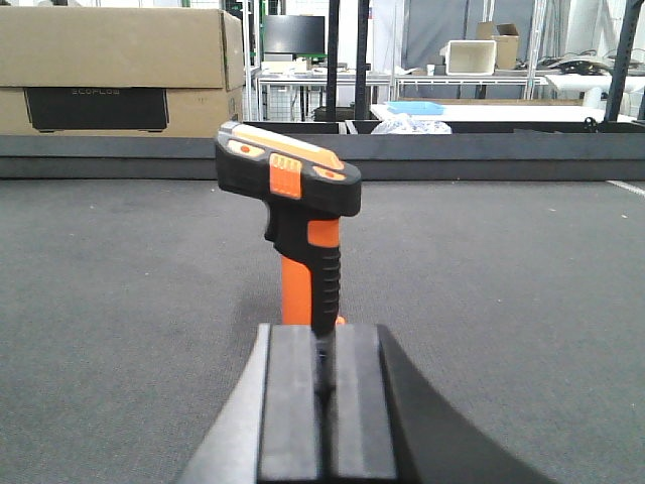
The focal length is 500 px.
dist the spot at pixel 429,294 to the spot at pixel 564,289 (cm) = 14.0
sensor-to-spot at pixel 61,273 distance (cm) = 54.7
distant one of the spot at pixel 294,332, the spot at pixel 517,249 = spot at pixel 517,249
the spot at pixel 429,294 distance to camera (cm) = 50.5
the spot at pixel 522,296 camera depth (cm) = 50.1
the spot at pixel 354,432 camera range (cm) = 8.8
